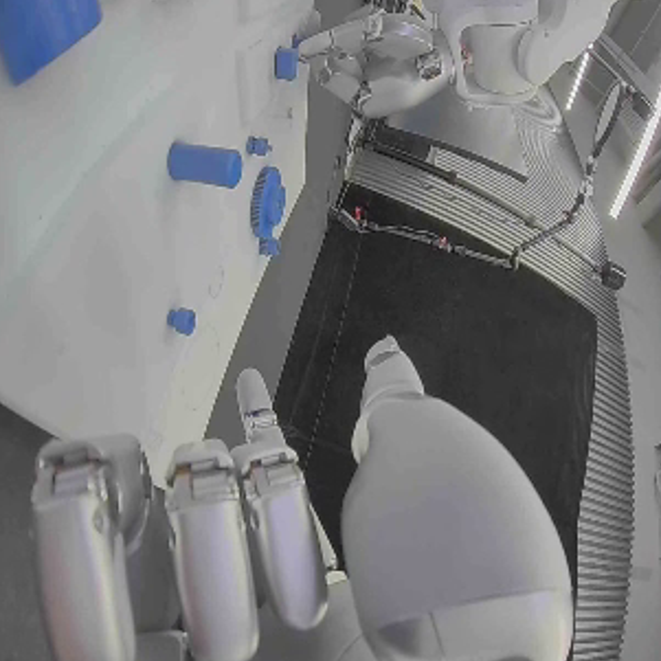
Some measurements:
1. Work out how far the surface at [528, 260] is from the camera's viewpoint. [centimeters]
117.8 centimeters
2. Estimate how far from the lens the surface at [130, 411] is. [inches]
5.7 inches
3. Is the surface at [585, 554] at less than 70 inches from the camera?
yes
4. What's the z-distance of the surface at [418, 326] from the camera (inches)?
40.6 inches
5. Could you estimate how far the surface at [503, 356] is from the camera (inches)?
39.5 inches
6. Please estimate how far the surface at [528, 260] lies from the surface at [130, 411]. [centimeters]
147.9 centimeters
